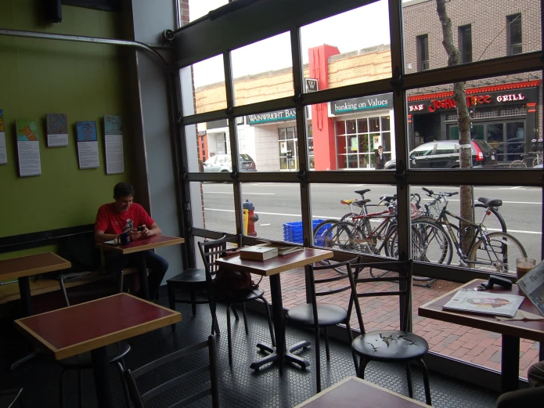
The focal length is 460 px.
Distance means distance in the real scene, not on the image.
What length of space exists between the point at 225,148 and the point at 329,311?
2147 millimetres

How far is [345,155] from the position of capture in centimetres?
346

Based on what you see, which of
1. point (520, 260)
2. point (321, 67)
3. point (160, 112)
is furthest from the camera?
point (160, 112)

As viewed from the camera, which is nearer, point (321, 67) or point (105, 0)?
point (321, 67)

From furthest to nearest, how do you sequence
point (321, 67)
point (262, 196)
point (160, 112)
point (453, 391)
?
point (160, 112), point (262, 196), point (321, 67), point (453, 391)

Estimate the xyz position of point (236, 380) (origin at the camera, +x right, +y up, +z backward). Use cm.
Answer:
(-24, -120, -313)

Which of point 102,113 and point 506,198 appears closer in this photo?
point 506,198

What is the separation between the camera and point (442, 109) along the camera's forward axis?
9.23 feet

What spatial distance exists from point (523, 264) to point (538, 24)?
1.23 m

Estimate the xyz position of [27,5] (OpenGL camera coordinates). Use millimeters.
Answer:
(-2299, 1859, -4372)

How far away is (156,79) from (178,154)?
835mm

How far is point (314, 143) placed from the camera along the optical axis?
12.1 ft

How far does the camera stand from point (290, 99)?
3.76 meters

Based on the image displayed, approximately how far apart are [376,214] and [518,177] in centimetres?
144

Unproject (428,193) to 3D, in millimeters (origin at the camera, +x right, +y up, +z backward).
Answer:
(1056, 74, -3096)

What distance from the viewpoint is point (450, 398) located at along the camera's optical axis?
2.70 m

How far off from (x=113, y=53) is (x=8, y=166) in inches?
62.9

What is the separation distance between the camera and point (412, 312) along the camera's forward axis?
10.4 ft

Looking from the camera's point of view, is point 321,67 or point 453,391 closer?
point 453,391

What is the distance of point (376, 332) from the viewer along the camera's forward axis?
260 cm

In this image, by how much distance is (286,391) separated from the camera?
2.95 m

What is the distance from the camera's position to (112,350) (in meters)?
2.58

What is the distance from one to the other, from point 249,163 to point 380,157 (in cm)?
149
